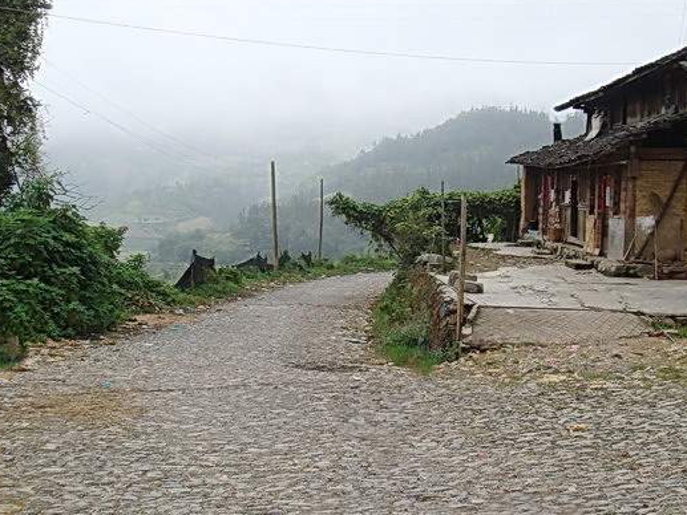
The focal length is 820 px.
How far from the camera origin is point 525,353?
36.7 feet

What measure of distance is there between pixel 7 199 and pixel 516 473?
48.8 feet

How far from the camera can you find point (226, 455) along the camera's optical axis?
705 cm

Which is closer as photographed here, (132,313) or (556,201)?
(132,313)

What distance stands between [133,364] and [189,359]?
0.92m

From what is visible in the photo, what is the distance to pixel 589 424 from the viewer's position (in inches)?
300

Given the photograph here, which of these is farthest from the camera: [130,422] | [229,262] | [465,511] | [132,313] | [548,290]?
[229,262]

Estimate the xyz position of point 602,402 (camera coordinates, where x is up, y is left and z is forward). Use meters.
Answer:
(-1.51, -2.68, 8.41)

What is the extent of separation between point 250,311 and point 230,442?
540 inches

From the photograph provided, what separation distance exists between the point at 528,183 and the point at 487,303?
17474 millimetres

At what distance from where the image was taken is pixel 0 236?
15.5 m

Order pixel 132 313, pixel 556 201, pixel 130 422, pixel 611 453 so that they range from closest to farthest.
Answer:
pixel 611 453, pixel 130 422, pixel 132 313, pixel 556 201

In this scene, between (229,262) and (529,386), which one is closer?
(529,386)

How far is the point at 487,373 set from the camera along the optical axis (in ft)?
34.0

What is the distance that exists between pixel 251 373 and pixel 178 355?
8.25 feet

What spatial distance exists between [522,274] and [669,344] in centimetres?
691

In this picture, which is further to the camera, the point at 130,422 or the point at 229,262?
the point at 229,262

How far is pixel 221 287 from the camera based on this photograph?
25.1 m

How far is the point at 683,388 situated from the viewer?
8.73m

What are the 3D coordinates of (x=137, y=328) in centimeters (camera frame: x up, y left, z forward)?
(-149, 431, 1743)

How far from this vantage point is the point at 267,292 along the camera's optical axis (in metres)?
26.8

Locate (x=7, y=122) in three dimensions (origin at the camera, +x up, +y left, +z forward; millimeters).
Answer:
(3813, 9492, 23615)

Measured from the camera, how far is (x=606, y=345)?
11.3 metres
